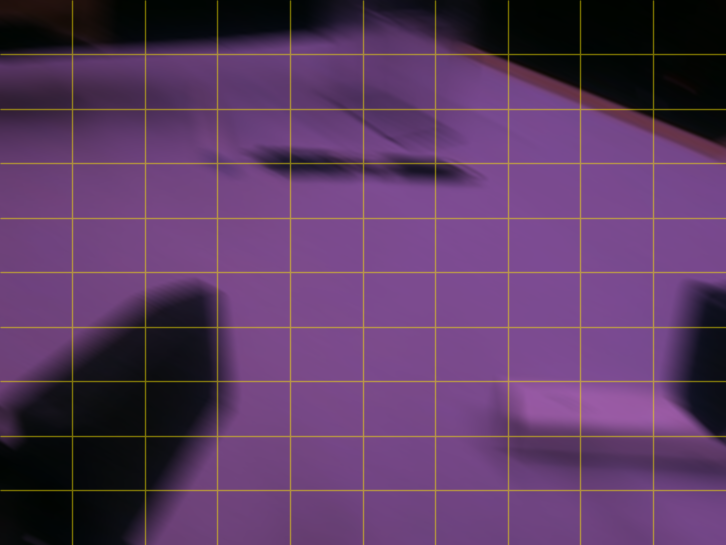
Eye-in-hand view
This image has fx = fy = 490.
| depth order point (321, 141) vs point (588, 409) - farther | Point (321, 141) |
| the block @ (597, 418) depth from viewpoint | 161 mm |
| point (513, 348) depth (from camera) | 214 mm |
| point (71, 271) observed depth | 248 mm |
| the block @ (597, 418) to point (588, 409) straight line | 4 mm |
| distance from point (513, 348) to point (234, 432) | 120 mm |
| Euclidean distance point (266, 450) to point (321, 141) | 258 mm |
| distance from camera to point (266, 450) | 174 mm |
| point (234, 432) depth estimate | 179 mm |
